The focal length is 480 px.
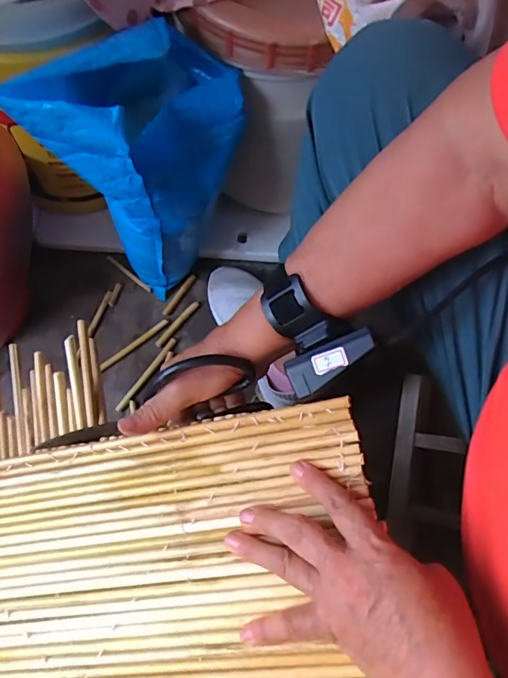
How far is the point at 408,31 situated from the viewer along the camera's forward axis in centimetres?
36.2

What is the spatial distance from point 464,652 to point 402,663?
0.104ft

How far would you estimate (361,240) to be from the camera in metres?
0.312

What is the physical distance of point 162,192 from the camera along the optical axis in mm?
510

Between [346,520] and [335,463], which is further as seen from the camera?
[335,463]

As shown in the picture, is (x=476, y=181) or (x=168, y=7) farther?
(x=168, y=7)

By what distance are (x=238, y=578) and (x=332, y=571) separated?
85 millimetres

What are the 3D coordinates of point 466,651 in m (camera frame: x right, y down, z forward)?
(0.110, 0.161, 0.255)

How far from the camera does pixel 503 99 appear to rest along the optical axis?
0.781ft

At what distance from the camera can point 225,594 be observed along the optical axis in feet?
1.124

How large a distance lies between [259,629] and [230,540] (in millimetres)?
57

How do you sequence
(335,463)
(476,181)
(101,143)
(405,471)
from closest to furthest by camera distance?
(476,181)
(335,463)
(101,143)
(405,471)

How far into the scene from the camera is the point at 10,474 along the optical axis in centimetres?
41.5

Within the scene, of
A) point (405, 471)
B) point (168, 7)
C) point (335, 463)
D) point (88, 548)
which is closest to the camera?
point (335, 463)

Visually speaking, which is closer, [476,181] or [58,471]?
[476,181]

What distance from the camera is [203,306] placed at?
77.2 centimetres

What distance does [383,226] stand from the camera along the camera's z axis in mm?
303

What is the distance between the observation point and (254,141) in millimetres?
584

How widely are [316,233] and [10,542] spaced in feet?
1.156

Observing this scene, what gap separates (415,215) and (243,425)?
191mm

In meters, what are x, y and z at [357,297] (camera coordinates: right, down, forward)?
(0.072, -0.029, 0.334)

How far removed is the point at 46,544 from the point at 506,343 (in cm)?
39.2

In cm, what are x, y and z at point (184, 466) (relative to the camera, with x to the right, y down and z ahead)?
(-5.4, 9.8, 37.4)
